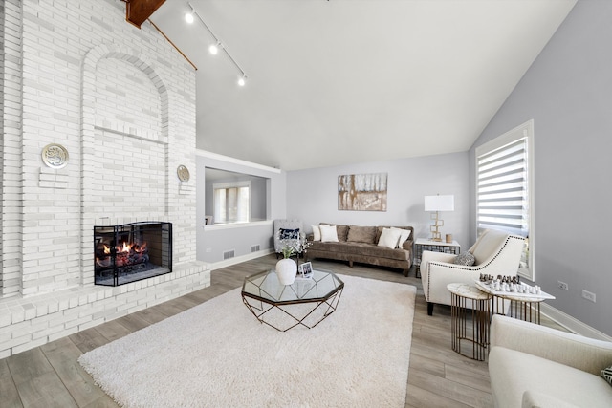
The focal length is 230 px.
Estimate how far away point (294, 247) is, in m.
2.69
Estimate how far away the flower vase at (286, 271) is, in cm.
244.1
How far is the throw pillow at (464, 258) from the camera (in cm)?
268.0
